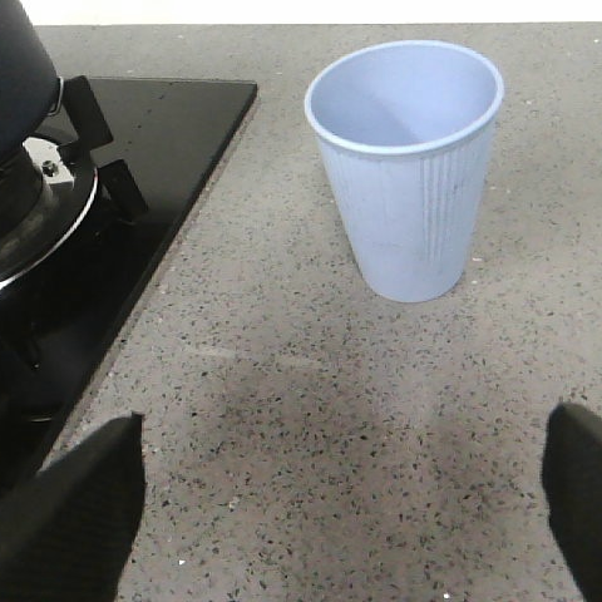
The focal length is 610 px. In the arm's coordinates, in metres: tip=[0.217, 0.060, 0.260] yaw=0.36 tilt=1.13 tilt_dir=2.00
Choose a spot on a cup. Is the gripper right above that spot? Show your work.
Cup: at (401, 112)
Spot straight below the gripper: below the picture
Gap right in the picture ≈ 0.023 m
Gap up in the picture ≈ 0.211 m
Picture right, in the arm's axes = (cos(yaw), sin(yaw)) = (cos(0.36), sin(0.36)) = (0.936, 0.352)
Picture up, in the arm's axes = (-sin(yaw), cos(yaw)) = (-0.352, 0.936)
Move = gap right × picture right + gap up × picture up = 0.023 × (0.936, 0.352) + 0.211 × (-0.352, 0.936) = (-0.053, 0.206) m
Target = tip + move = (0.217, 0.060) + (-0.053, 0.206) = (0.164, 0.266) m
Distance to move = √((-0.053)² + 0.206²) = 0.213 m
Lined up (within 0.02 m)? 0.213 ≥ 0.02, so no
